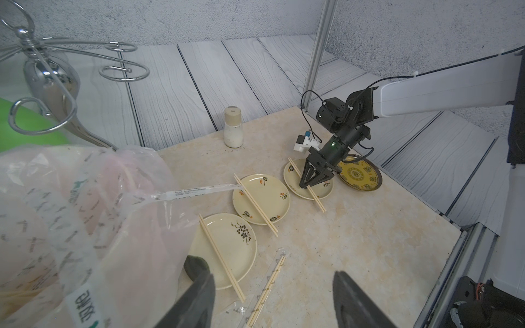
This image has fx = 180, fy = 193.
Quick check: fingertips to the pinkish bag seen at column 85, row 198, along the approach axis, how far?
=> Still 8.2 centimeters.
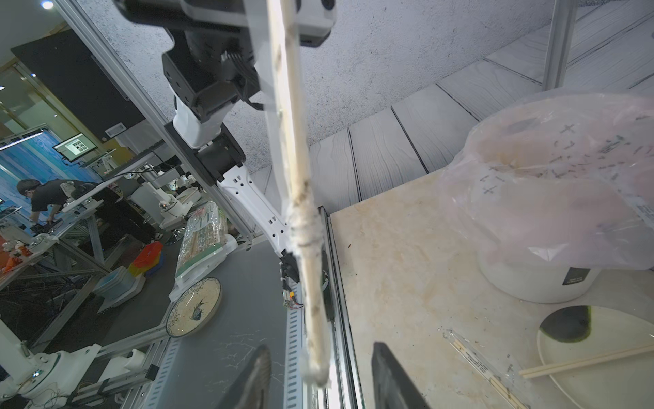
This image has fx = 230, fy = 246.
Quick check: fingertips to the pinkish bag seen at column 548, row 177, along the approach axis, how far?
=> Still 17.1 centimeters.
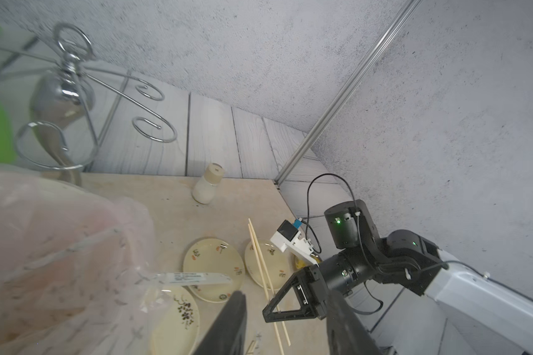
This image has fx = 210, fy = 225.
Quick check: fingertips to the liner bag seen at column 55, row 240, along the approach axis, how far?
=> Still 8.9 centimeters.
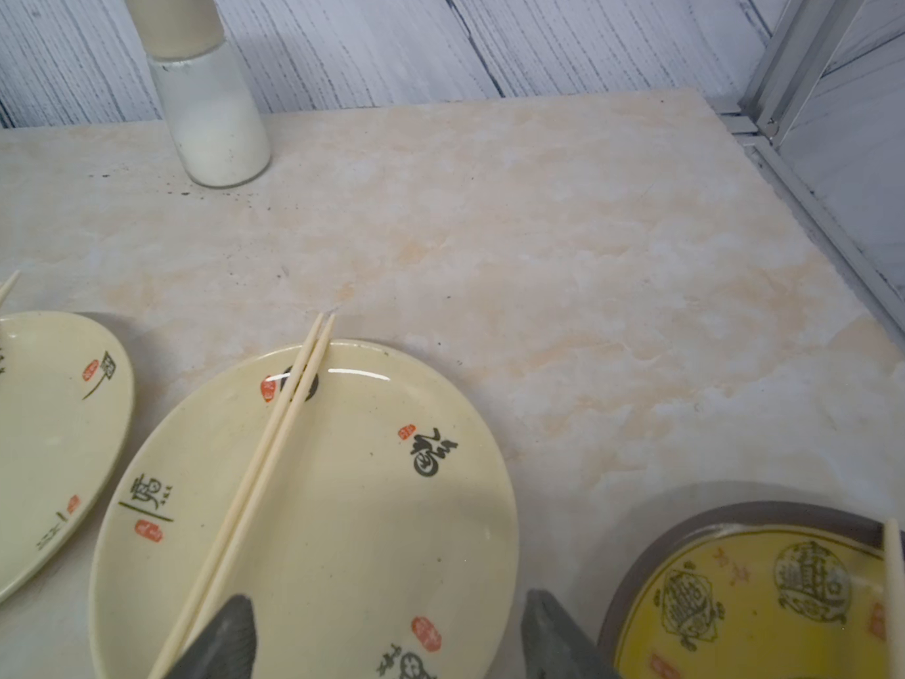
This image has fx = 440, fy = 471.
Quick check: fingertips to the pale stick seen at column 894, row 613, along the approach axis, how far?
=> Still 2.2 centimeters.
